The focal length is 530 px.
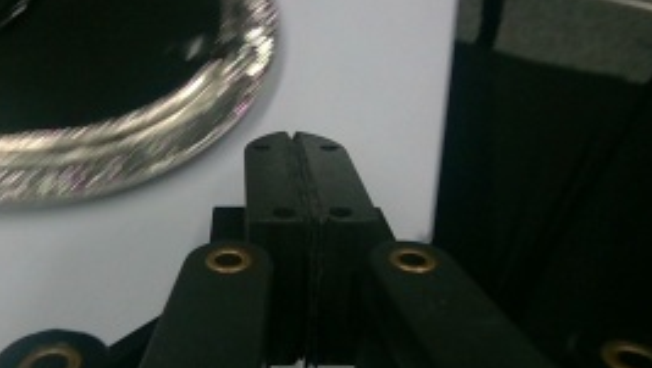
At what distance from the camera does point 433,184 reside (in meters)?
0.134

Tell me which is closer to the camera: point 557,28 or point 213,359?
point 213,359

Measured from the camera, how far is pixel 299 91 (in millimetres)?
142

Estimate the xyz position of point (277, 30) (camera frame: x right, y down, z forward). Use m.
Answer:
(-0.014, -0.044, 0.151)

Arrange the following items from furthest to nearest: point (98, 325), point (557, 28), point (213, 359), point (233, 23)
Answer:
point (557, 28) → point (233, 23) → point (98, 325) → point (213, 359)

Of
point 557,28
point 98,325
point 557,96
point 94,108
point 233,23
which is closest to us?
point 98,325

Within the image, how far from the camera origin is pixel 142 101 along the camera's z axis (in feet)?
0.431

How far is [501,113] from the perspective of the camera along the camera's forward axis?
25.9 cm

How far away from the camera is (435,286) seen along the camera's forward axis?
0.070 metres

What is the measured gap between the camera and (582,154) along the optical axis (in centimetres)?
24.8

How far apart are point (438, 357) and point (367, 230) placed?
2.6cm

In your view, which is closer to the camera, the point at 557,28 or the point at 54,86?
the point at 54,86

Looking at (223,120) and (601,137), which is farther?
(601,137)

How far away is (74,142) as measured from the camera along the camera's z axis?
12.3cm

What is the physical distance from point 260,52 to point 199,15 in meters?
0.022

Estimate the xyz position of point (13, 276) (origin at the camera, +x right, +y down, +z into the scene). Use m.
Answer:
(-0.067, 0.020, 0.106)

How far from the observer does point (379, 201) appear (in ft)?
0.421

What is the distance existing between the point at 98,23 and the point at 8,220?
0.062m

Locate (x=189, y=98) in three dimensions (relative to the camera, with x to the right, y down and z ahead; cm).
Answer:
(-3.6, -2.2, 13.4)

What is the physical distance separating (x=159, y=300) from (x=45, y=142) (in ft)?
0.165

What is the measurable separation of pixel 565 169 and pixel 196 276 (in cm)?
21.2

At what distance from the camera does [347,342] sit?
0.273ft

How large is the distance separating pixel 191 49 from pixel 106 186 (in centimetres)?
4.6
